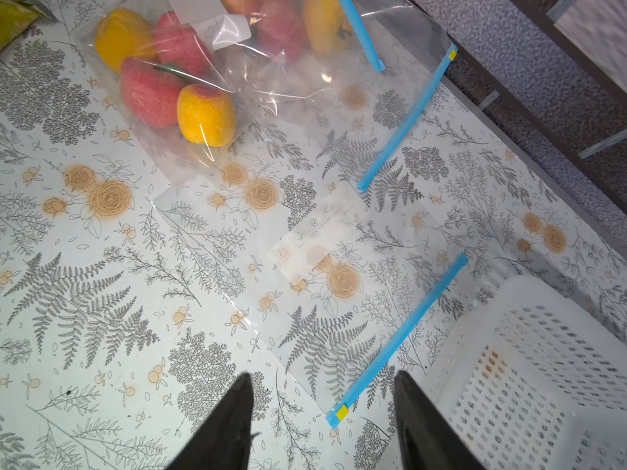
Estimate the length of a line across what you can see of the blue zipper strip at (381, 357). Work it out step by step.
Physical size ≈ 26.7 cm
Edges: (329, 424), (464, 254)
Apparent size = √((464 - 329)² + (424 - 254)²) = 217 px
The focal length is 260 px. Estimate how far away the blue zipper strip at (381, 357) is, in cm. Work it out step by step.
Depth = focal length · physical size / apparent size = 260 · 26.7 / 217 = 32.0 cm
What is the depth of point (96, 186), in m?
0.306
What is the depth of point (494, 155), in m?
0.413
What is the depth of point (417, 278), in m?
0.350
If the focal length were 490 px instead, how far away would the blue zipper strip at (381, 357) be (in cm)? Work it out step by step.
Depth = focal length · physical size / apparent size = 490 · 26.7 / 217 = 60.3 cm
